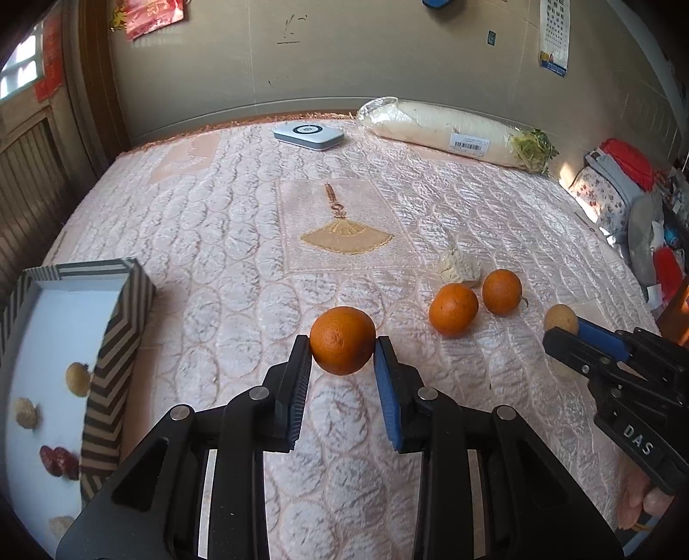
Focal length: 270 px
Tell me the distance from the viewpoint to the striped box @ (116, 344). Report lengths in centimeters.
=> Maybe 11.6 cm.
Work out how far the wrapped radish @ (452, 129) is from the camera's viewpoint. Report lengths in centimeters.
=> It's about 30.1 cm away.
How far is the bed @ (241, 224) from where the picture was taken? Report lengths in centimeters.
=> Depth: 22.3 cm.
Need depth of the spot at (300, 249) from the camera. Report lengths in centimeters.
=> Somewhere near 20.7 cm.
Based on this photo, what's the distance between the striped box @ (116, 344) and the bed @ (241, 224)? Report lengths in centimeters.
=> I get 14.8 cm.
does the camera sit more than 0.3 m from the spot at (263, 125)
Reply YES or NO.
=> YES.
